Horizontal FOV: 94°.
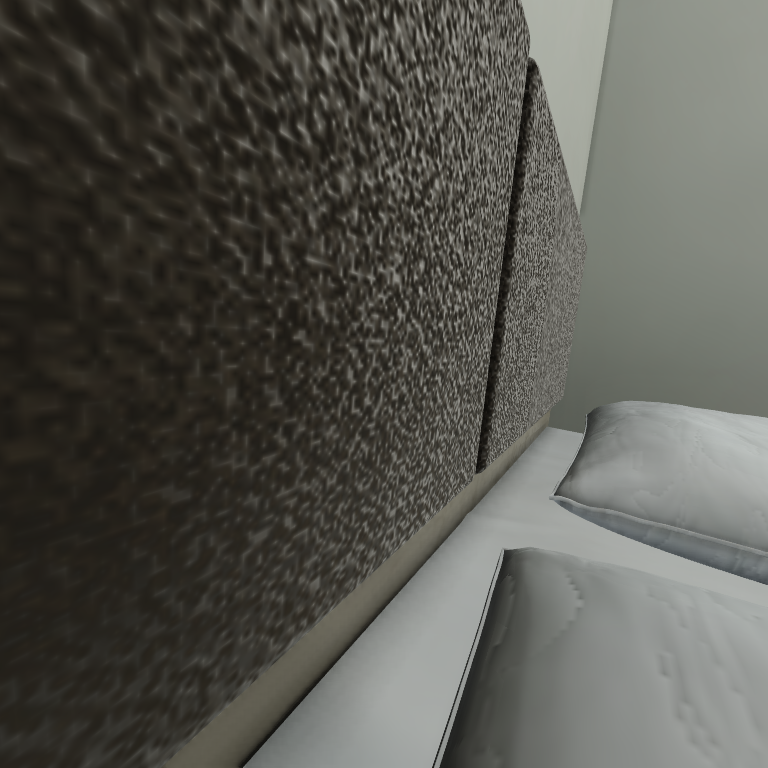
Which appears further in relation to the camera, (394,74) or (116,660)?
(394,74)

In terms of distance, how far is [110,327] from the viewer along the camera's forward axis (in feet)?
0.279

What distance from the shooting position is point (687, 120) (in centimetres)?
126.4

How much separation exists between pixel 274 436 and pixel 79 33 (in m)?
0.112

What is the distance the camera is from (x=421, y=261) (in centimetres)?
20.7

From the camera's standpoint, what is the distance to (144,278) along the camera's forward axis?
0.294 feet

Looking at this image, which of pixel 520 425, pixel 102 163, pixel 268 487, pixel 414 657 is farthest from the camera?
pixel 520 425

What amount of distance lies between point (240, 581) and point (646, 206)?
1767mm

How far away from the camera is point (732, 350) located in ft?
4.095

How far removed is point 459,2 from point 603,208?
1.556 m

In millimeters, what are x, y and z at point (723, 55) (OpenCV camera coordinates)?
(1148, -1111, 1202)

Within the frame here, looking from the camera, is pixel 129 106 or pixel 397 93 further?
pixel 397 93

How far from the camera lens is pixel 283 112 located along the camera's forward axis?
0.116 meters

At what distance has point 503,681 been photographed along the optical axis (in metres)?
0.139

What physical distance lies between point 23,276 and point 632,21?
6.828 ft

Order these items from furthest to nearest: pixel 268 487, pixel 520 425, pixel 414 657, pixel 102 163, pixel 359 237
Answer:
1. pixel 520 425
2. pixel 414 657
3. pixel 359 237
4. pixel 268 487
5. pixel 102 163

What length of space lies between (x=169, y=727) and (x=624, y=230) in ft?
5.814

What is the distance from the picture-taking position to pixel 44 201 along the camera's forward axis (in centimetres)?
7.2

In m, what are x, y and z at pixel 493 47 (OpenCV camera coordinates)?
(0.076, -0.233, 0.246)

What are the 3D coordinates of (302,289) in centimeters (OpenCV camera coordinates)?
(-3.1, -3.6, 13.4)

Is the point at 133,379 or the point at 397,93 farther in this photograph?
the point at 397,93

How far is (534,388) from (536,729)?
52.4cm

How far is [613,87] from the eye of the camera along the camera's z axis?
1.370 metres
